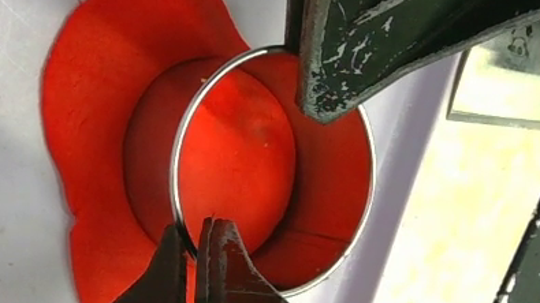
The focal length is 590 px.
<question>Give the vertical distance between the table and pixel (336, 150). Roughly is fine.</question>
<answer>approx. 2 centimeters</answer>
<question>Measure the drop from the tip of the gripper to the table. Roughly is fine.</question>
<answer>approx. 3 centimeters</answer>
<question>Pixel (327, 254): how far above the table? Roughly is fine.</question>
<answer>approx. 3 centimeters</answer>
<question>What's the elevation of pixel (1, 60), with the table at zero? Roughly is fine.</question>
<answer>approx. 0 centimeters</answer>
